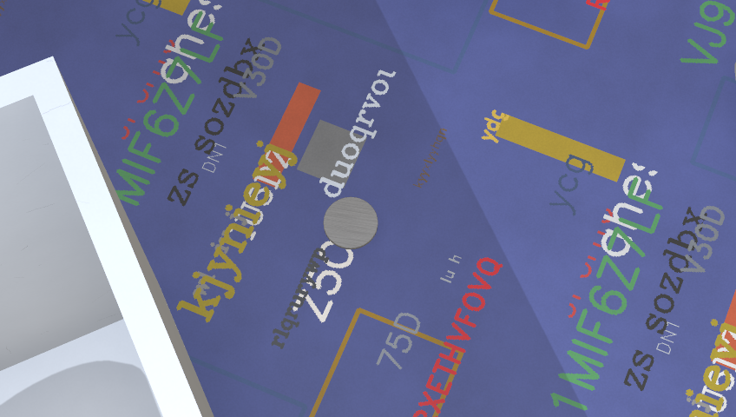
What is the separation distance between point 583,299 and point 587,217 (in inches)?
1.47

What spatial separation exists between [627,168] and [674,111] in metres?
0.036

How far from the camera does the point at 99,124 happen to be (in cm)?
65.1

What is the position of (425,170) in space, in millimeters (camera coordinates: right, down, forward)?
(26, -17, 643)

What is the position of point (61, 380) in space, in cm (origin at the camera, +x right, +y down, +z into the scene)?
(-12.9, 7.2, 60.7)

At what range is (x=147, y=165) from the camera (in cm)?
64.4

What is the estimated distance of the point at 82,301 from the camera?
57.7cm

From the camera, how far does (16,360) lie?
0.606 metres

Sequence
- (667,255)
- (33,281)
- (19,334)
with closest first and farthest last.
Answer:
(33,281), (19,334), (667,255)

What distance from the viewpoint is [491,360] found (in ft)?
2.010

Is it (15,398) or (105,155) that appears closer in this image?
(15,398)

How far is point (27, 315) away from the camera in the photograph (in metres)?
0.566

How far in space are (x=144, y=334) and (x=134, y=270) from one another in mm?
19

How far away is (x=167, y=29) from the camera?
2.192ft

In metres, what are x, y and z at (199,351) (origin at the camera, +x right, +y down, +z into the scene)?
(-0.072, 0.061, 0.615)

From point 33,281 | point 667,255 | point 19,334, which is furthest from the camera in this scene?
point 667,255

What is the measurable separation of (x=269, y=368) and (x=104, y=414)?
0.233 feet

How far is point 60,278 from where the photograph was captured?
0.546 meters

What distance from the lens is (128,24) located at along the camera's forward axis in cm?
66.9

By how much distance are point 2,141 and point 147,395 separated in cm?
20.0

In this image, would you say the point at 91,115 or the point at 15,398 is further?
the point at 91,115

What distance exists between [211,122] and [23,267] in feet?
0.502
